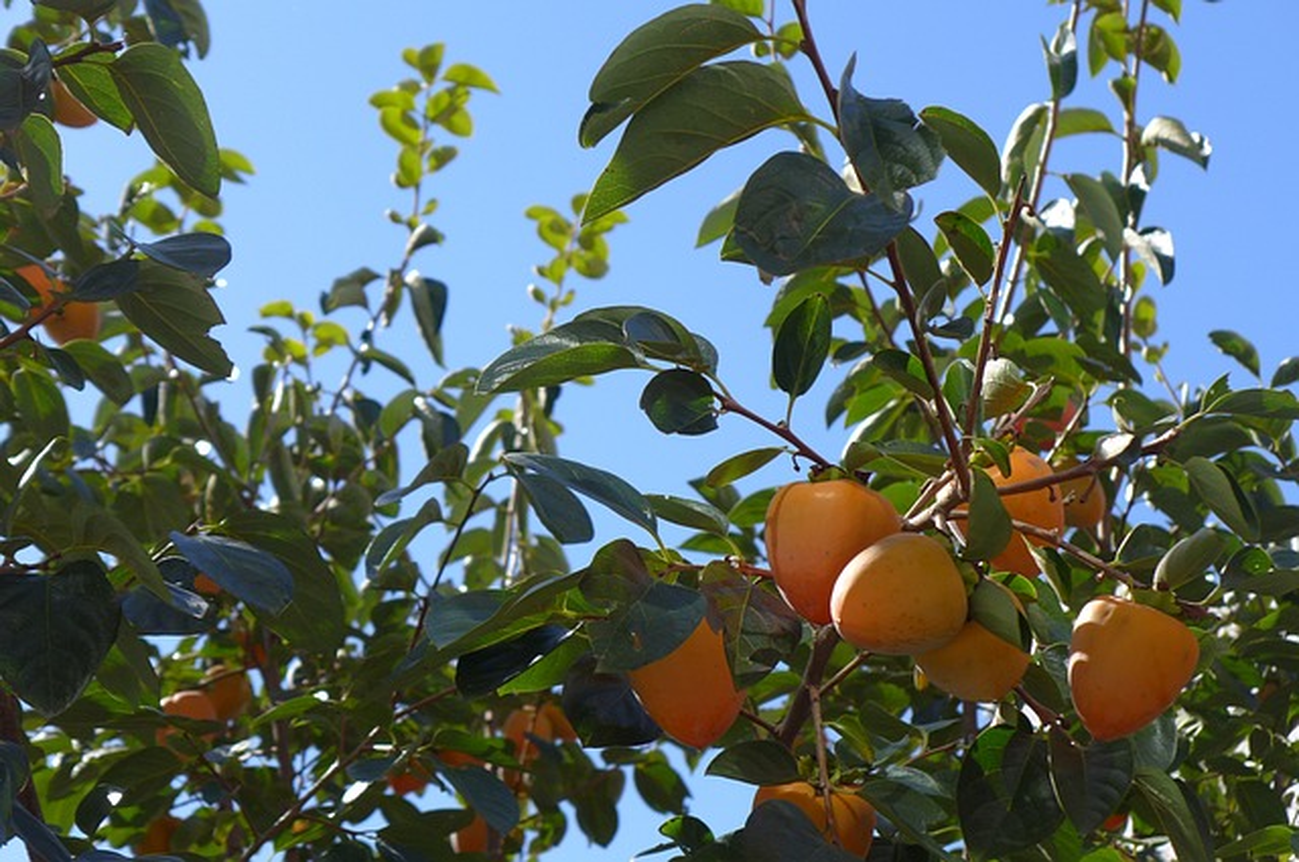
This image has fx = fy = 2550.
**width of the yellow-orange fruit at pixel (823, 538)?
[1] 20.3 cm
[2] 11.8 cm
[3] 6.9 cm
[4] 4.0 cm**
3

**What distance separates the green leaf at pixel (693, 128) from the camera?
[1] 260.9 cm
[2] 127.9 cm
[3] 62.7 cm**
2

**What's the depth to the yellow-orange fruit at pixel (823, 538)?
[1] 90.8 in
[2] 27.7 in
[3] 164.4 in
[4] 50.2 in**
4

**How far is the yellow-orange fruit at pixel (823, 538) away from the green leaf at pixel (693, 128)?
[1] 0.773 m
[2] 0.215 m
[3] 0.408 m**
2

